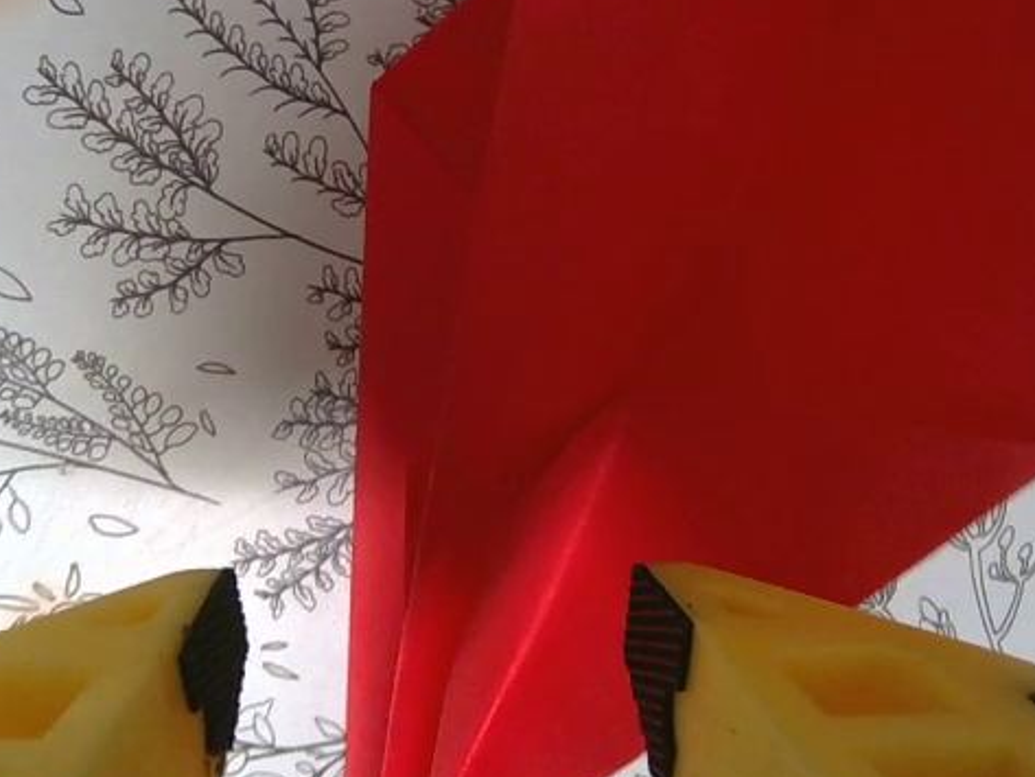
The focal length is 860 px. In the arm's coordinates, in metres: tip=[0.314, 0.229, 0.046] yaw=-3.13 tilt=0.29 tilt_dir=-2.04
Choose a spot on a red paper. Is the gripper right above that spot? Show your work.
Red paper: pixel (758, 314)
Where the gripper would land: (405, 493)
Gap right in the image ≈ 0.045 m
Gap up in the image ≈ 0.027 m
Image right, in the arm's axes = (cos(yaw), sin(yaw)) = (cos(-3.13), sin(-3.13)) = (-1.000, -0.012)
Image up, in the arm's axes = (-sin(yaw), cos(yaw)) = (0.012, -1.000)
Move = gap right × image right + gap up × image up = 0.045 × (-1.000, -0.012) + 0.027 × (0.012, -1.000) = (-0.045, -0.028) m
Target = tip + move = (0.314, 0.229) + (-0.045, -0.028) = (0.269, 0.201) m
Length of the move = √((-0.045)² + (-0.028)²) = 0.053 m
Lined up (within 0.02 m)? 0.053 ≥ 0.02, so no
